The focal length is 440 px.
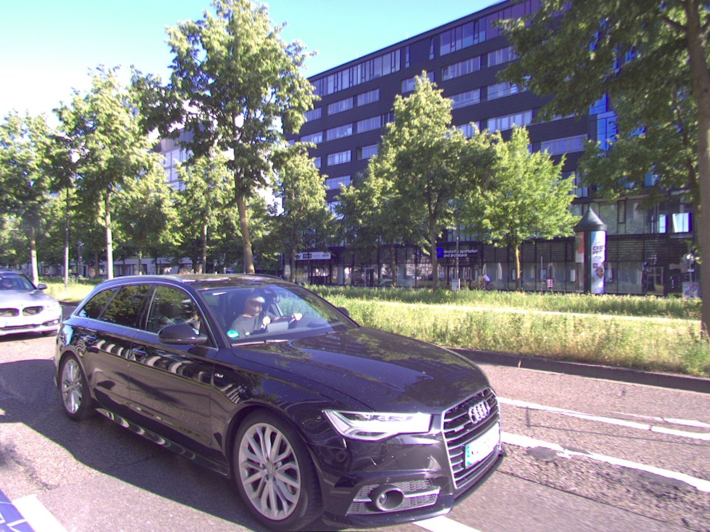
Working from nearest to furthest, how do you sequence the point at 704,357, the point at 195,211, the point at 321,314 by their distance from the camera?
the point at 321,314 < the point at 704,357 < the point at 195,211

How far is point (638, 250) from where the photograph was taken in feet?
126

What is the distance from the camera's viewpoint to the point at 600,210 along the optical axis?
131ft

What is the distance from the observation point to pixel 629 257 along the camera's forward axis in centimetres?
3819

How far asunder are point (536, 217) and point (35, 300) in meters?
26.3

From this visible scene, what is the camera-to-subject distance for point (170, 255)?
184 ft

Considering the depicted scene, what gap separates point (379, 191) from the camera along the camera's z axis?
33.5 m

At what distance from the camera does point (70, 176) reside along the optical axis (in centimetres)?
1924

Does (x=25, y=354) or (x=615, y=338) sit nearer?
(x=615, y=338)

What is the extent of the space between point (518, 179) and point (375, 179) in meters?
12.1

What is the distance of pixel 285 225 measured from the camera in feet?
89.8

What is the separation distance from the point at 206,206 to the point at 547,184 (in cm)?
2454

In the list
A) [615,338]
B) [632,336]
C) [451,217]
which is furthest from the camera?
[451,217]

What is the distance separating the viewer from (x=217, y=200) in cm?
3289

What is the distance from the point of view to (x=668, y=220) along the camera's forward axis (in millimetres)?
37066

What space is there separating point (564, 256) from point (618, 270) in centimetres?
430

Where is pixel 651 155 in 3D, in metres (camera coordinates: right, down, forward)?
(9.73, -3.53, 15.11)

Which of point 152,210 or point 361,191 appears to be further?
point 152,210

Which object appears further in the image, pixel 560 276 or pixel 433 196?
pixel 560 276

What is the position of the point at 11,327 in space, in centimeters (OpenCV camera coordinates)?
(-698, 122, 864)

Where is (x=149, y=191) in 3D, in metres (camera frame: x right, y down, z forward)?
(-18.82, -6.61, 39.51)

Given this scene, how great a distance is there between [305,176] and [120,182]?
11.6 metres

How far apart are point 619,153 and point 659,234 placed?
26.7 meters
